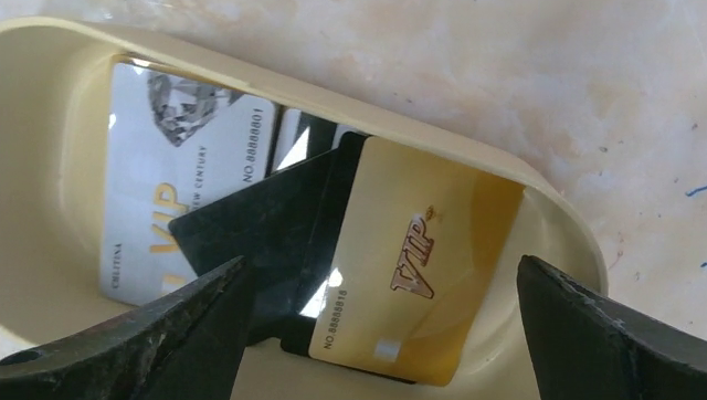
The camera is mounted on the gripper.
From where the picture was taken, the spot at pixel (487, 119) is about 0.154 metres away.
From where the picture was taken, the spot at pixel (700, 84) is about 0.139 metres away.
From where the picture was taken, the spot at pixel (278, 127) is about 0.156 metres away.
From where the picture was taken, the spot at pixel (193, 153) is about 0.161 metres away.
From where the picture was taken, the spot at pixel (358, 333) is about 0.170 metres away.
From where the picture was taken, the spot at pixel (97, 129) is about 0.180 metres away.
